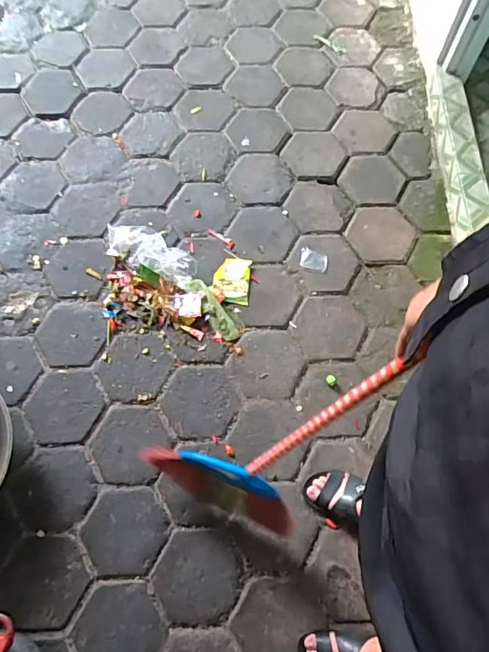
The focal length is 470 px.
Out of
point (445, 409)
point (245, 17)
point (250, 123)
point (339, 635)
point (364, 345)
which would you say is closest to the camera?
point (445, 409)

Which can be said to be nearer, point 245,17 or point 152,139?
point 152,139

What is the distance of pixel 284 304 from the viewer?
4.419 feet

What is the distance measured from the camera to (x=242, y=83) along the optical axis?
1608 millimetres

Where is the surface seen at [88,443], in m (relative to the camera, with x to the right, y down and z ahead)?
(-0.389, 0.293, 1.181)

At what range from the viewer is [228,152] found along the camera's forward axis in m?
1.515

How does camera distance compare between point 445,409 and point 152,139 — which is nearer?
point 445,409

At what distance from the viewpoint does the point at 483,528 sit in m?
0.186

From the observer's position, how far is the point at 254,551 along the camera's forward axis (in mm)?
1094

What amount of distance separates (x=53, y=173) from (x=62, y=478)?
917mm

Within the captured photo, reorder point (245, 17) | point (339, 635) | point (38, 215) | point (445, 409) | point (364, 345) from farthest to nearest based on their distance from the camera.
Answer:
point (245, 17)
point (38, 215)
point (364, 345)
point (339, 635)
point (445, 409)

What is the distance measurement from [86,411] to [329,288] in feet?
2.429

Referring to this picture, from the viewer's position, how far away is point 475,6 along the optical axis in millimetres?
1345

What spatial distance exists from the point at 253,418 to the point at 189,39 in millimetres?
1362

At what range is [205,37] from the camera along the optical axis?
1.683m

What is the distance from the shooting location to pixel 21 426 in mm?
1187

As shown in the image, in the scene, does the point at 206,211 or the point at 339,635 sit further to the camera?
the point at 206,211

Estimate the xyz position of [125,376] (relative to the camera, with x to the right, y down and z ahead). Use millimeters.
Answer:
(-313, 133, 1245)

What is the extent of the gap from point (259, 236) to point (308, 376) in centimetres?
44.5

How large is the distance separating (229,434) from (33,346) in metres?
0.576

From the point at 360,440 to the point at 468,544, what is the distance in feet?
3.453

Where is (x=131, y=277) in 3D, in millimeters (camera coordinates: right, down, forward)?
(-319, -137, 1337)

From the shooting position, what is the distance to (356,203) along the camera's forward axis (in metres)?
1.471
